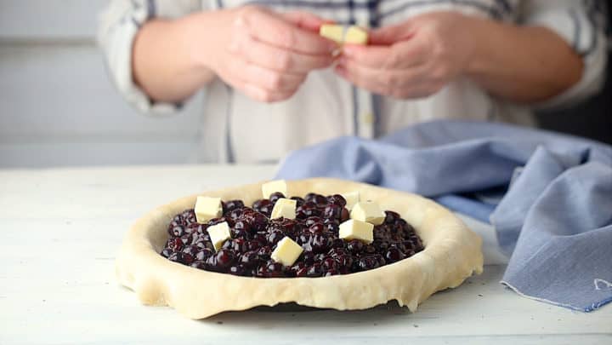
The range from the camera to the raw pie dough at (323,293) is 86.6 cm.
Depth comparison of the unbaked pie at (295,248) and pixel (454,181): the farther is pixel (454,181).
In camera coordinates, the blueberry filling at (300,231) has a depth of 91.7 cm.
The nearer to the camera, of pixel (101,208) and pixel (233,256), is pixel (233,256).
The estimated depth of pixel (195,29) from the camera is 137.2 cm.
